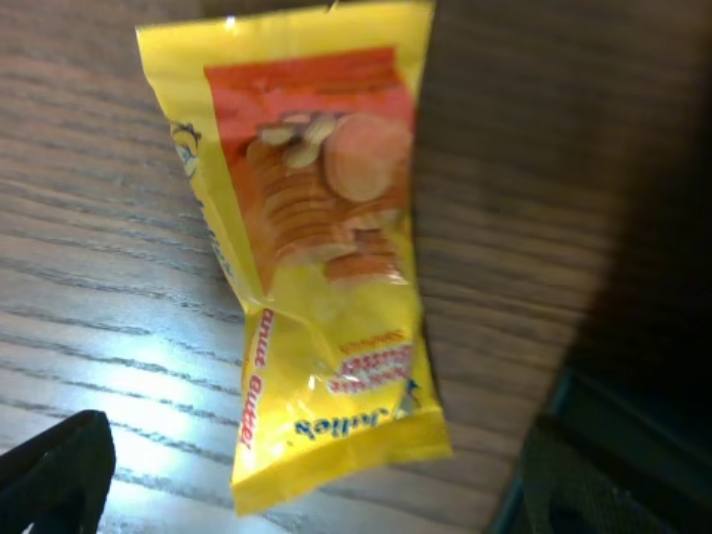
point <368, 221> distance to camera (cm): 11.0
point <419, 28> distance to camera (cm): 11.5
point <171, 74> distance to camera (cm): 10.0
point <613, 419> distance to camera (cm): 14.2
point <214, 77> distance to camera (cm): 10.2
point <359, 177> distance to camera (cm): 10.8
